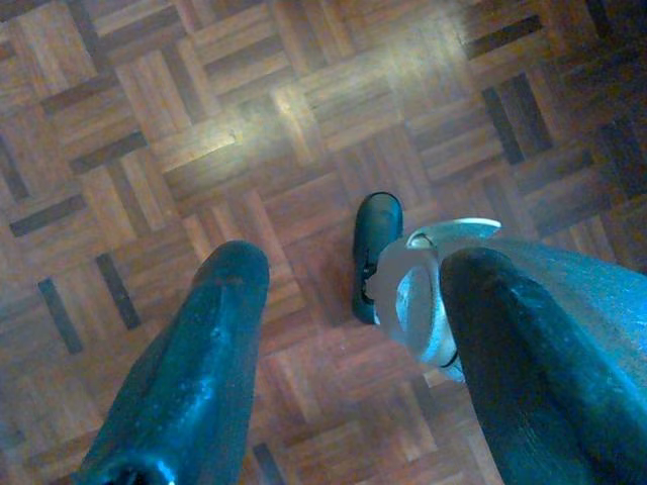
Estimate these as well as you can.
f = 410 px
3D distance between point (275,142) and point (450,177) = 28 cm
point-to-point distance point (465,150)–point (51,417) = 81 cm
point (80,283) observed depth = 66 cm
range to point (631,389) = 5 cm
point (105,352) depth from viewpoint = 67 cm
